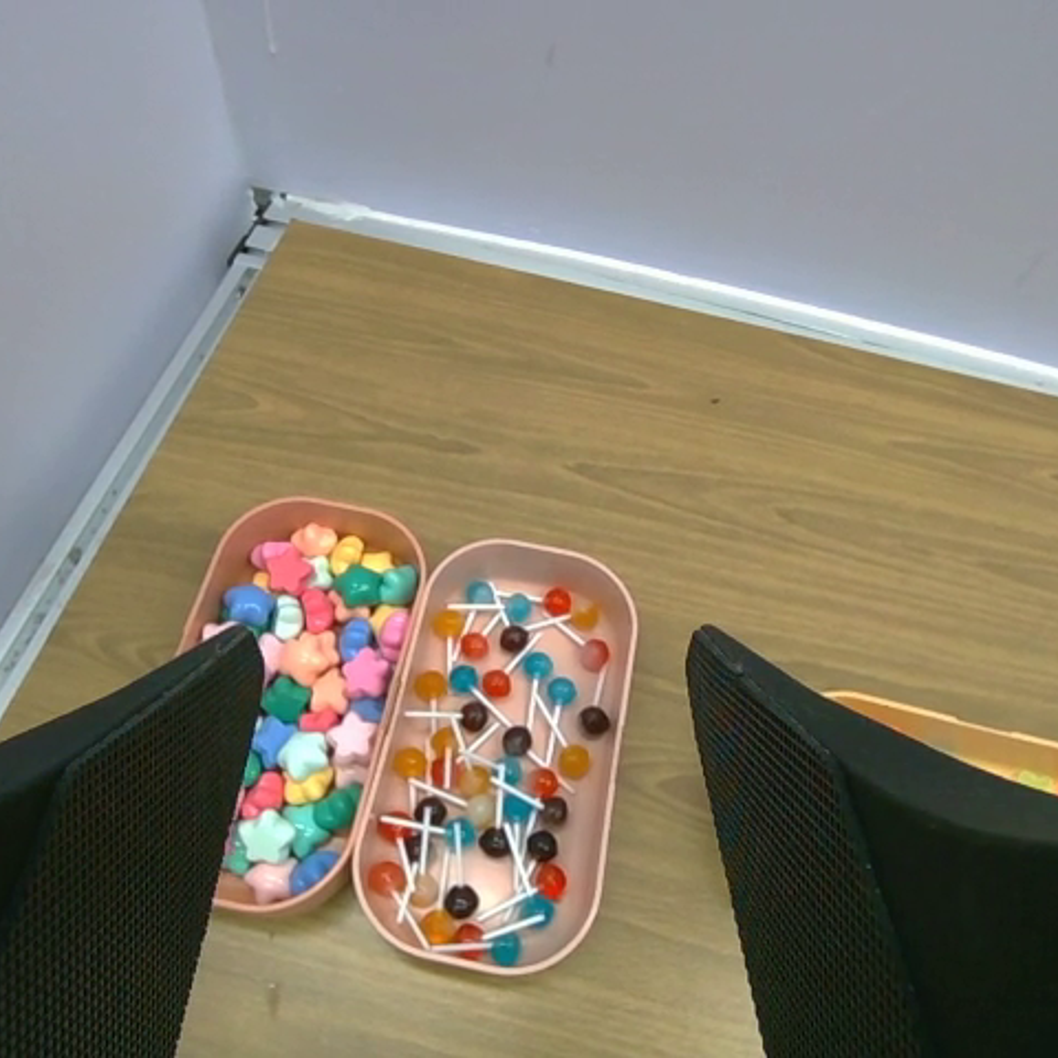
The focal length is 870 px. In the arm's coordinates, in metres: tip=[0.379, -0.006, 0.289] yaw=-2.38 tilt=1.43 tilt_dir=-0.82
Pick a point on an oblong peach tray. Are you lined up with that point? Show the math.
Oblong peach tray: pixel (516, 567)
Spot straight below the gripper: (456, 901)
Error right in the image ≈ 0.026 m
Error up in the image ≈ 0.158 m
Image right, in the arm's axes = (cos(yaw), sin(yaw)) = (cos(-2.38), sin(-2.38)) = (-0.724, -0.690)
Image up, in the arm's axes = (-sin(yaw), cos(yaw)) = (0.690, -0.724)
Move = error right × image right + error up × image up = 0.026 × (-0.724, -0.690) + 0.158 × (0.690, -0.724) = (0.090, -0.132) m
Goal = tip + move = (0.379, -0.006) + (0.090, -0.132) = (0.469, -0.138) m
Length of the move = √(0.090² + (-0.132)²) = 0.160 m
Lined up (within 0.02 m)? 0.160 ≥ 0.02, so no
